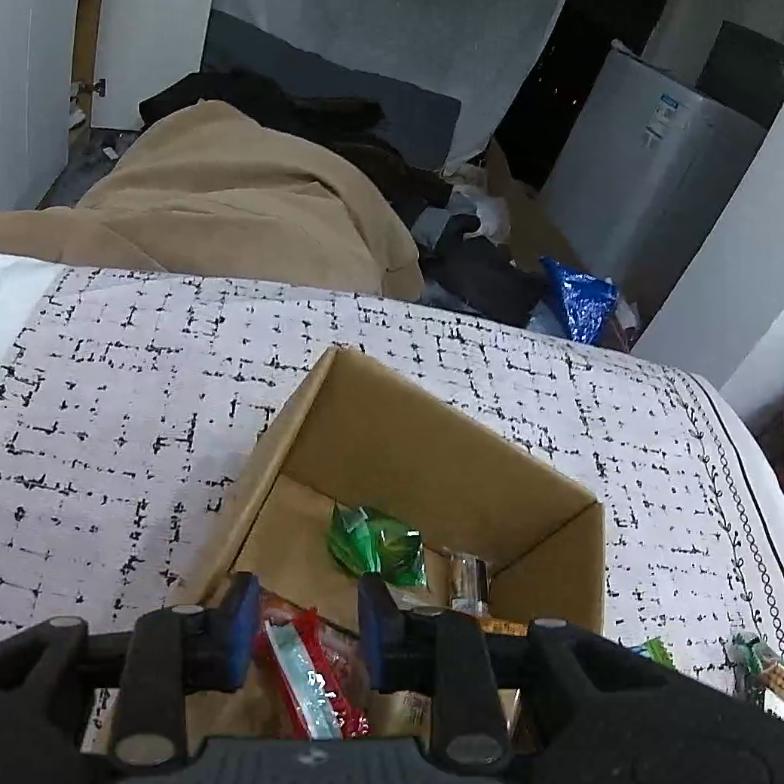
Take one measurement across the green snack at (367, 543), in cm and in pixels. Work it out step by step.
Physical span ~ 4.8 cm
Edge pixels: (328, 535), (423, 555)
Span in the image = sqrt((423 - 328)**2 + (555 - 535)**2) = 97 px
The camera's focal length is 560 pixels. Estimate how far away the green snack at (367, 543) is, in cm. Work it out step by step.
Distance = focal length * physical span / span in the image = 560 * 4.8 / 97 = 27.7 cm
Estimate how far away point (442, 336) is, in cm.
43.9
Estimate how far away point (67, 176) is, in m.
1.26
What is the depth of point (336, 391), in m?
0.26
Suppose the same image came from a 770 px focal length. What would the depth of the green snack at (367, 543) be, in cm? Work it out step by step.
Distance = focal length * physical span / span in the image = 770 * 4.8 / 97 = 38.1 cm
